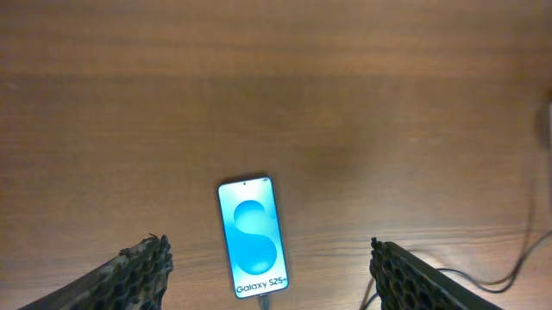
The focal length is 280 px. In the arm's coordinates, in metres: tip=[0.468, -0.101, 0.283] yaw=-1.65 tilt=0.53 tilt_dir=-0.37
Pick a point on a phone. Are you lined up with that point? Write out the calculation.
Phone: at (246, 195)
Going straight down, the gripper lands at: (240, 190)
Error right in the image ≈ 0.008 m
Error up in the image ≈ -0.006 m
Image right, in the arm's axes = (cos(yaw), sin(yaw)) = (cos(-1.65), sin(-1.65)) = (-0.079, -0.997)
Image up, in the arm's axes = (-sin(yaw), cos(yaw)) = (0.997, -0.079)
Move = error right × image right + error up × image up = 0.008 × (-0.079, -0.997) + (-0.006) × (0.997, -0.079) = (-0.007, -0.008) m
New position = tip + move = (0.468, -0.101) + (-0.007, -0.008) = (0.461, -0.109) m
Length of the move = √((-0.007)² + (-0.008)²) = 0.011 m
Lined up (within 0.02 m)? 0.011 < 0.02, so yes
